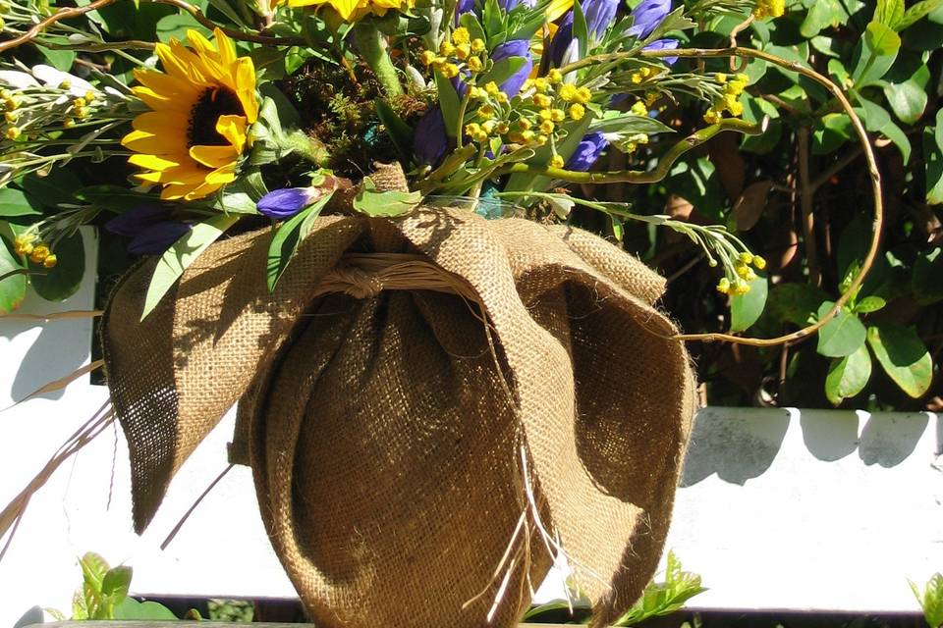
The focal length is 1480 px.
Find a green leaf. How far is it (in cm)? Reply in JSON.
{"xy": [183, 257], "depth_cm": 95.8}
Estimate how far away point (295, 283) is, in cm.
94.9
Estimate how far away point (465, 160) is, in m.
0.955
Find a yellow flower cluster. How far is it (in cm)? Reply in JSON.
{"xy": [527, 113], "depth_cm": 95.4}
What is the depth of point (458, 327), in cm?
99.2
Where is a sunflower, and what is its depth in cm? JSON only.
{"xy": [194, 117], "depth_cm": 95.2}
